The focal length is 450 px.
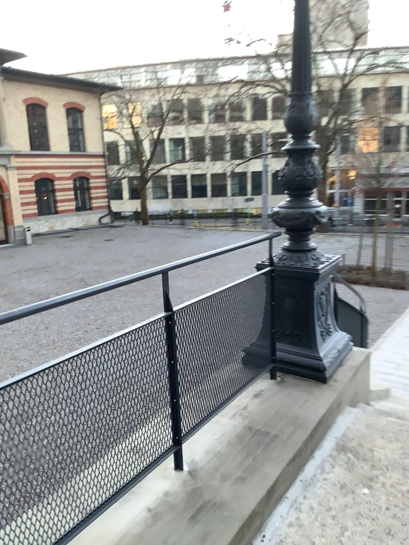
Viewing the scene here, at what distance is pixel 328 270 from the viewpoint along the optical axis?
11.0ft

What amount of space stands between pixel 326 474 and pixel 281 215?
1.60 meters

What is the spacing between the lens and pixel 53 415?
1.55 metres

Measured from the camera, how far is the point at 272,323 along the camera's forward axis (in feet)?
9.94

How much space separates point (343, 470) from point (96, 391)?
4.74 feet

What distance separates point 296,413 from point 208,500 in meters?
0.85

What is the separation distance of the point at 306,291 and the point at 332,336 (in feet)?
1.65

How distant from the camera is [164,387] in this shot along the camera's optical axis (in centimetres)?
208

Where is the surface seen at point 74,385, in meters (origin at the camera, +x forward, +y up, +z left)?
(1.62, -0.43, 0.46)

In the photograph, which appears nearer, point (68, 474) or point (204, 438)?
point (68, 474)

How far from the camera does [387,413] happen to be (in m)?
2.94

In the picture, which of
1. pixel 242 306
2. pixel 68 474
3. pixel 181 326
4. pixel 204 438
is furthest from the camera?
pixel 242 306

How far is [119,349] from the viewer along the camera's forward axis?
1.81m

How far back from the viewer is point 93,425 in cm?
172

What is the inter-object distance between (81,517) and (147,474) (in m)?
0.39

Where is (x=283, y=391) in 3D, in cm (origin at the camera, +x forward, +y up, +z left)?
(290, -81, -51)

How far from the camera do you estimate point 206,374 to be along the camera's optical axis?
94.0 inches

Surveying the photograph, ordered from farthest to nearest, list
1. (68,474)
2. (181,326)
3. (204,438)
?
(204,438), (181,326), (68,474)

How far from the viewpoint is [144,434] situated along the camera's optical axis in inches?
79.2

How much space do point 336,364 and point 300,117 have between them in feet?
5.62

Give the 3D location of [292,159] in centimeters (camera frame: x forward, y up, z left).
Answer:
(298, 71, -59)

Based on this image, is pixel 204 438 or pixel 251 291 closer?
pixel 204 438
